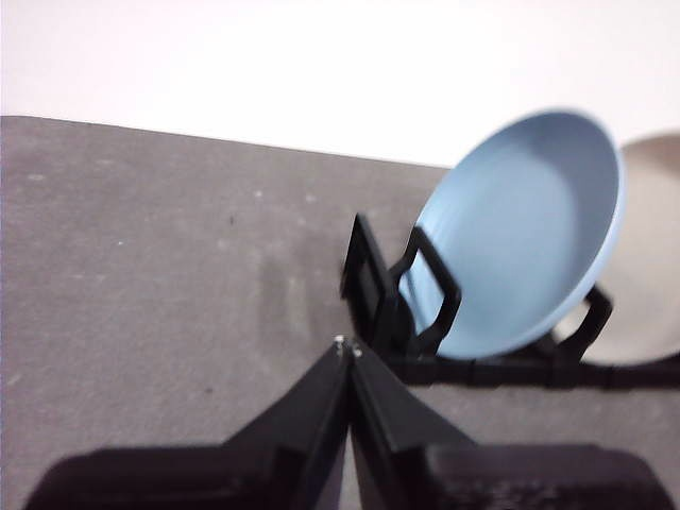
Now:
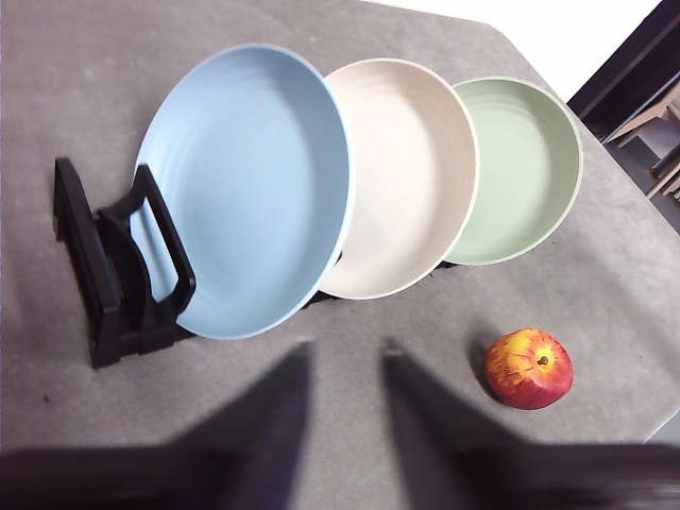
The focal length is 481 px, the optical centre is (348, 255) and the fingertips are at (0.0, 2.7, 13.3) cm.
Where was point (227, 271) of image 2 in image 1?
[487, 311]
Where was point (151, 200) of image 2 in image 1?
[423, 249]
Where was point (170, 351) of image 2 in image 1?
[430, 390]
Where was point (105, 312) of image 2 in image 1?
[388, 297]
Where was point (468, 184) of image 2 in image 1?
out of view
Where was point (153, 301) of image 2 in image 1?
[417, 334]
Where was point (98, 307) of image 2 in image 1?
[378, 301]
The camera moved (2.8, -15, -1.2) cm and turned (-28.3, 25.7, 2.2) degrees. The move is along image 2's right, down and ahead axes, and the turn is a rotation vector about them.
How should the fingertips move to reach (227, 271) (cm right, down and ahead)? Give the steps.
Match in image 1: (487, 311)
Lens distortion: small
With the camera's turn undone = (487, 311) rotated by (28.3, -25.7, -2.2) degrees = (261, 60)
Disparity in y = 60 - 271 = -211 px
Pixels from centre = 60 - 255 = -195 px
Depth = (focal length * move down - pixels from centre * move ahead) / disparity = (481 * (-15) - (-195) * (-1.2)) / (-211) = (-7215 - 234) / (-211) = -7449 / (-211) = 35.3 cm
Right of the camera = (x - centre x) * depth / focal length = (227 - 348) * 35.3 / 481 = -8.9 cm
Down from the camera = (y - centre y) * depth / focal length = (271 - 255) * 35.3 / 481 = 1.2 cm
Offset = (right, down, depth) - fingertips = (-8.9, 1.2, 35.3) - (0.0, 2.7, 13.3) = (-8.9, -1.5, 22.0) cm
Would the fingertips close on that exact spot? no
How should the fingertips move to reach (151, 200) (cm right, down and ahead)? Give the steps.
Match in image 1: (423, 249)
Lens distortion: small
With the camera's turn undone = (423, 249) rotated by (28.3, -25.7, -2.2) degrees = (186, -20)
Disparity in y = -20 - 200 = -220 px
Pixels from centre = -20 - 255 = -275 px
Depth = (focal length * move down - pixels from centre * move ahead) / disparity = (481 * (-15) - (-275) * (-1.2)) / (-220) = (-7215 - 330) / (-220) = -7545 / (-220) = 34.3 cm
Right of the camera = (x - centre x) * depth / focal length = (151 - 348) * 34.3 / 481 = -14.0 cm
Down from the camera = (y - centre y) * depth / focal length = (200 - 255) * 34.3 / 481 = -3.9 cm
Offset = (right, down, depth) - fingertips = (-14.0, -3.9, 34.3) - (0.0, 2.7, 13.3) = (-14.0, -6.6, 21.0) cm
Would the fingertips close on that exact spot? no
